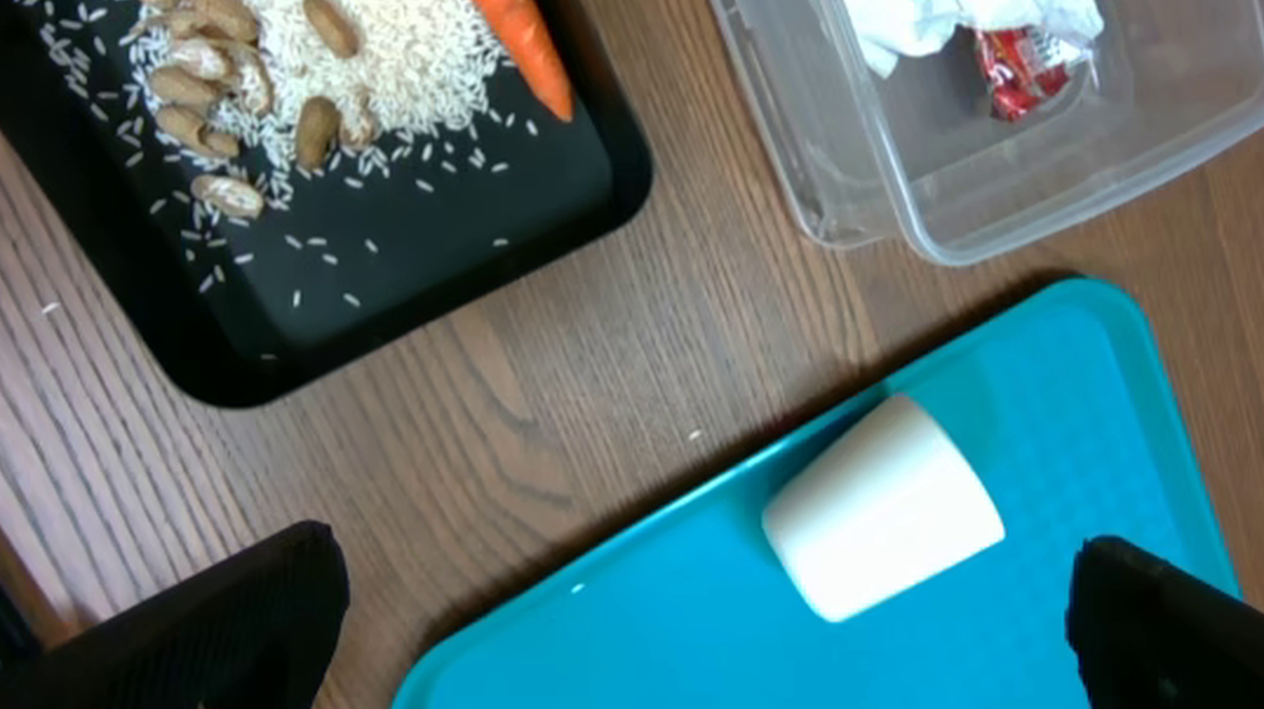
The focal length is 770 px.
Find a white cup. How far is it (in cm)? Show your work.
Position in the image: (882, 517)
Edge pixels: (786, 564), (963, 458)
Apparent span = sqrt((963 - 786)**2 + (564 - 458)**2) = 206 px
Real span ~ 8.8 cm
Distance from the camera = focal length * real span / apparent span = 770 * 8.8 / 206 = 32.9 cm
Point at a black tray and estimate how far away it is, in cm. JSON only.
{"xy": [240, 343], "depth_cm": 29.9}
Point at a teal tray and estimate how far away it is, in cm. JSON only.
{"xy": [668, 630], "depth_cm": 36.0}
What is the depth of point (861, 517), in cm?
32.2
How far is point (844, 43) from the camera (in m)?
0.257
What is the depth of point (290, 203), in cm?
29.7
